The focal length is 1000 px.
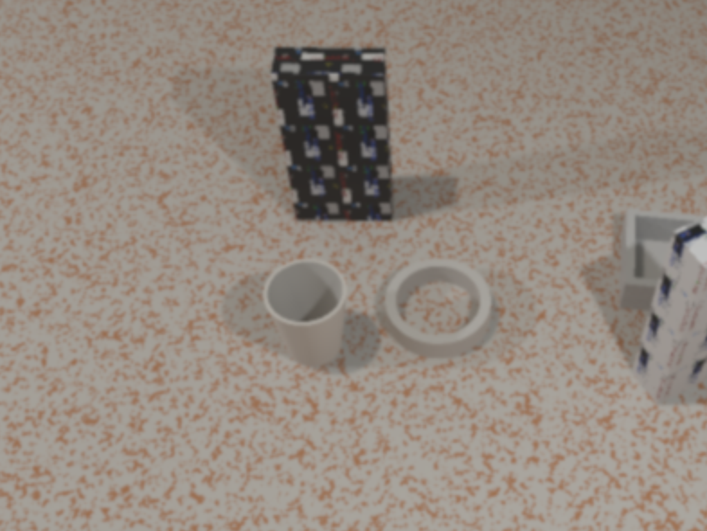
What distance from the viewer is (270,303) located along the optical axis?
0.843m

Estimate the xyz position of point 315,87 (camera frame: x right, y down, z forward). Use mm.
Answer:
(-30, -148, 849)

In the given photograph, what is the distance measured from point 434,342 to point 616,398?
0.165m

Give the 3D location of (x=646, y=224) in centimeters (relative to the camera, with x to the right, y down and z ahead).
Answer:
(27.8, -4.0, 92.3)

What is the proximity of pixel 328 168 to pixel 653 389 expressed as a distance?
353 millimetres

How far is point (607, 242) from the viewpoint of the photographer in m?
0.946

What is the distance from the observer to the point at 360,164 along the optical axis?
3.014ft

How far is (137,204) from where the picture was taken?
3.323 ft

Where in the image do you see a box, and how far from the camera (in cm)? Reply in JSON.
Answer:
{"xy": [335, 132], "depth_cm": 88.9}

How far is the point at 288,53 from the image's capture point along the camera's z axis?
857 millimetres

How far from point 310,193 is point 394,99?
0.628 feet

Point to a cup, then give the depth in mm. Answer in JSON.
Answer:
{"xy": [308, 301], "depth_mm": 887}

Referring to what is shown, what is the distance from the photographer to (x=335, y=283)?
0.855 meters

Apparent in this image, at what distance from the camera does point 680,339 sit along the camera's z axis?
752mm

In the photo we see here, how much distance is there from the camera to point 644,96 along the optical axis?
1.068 meters
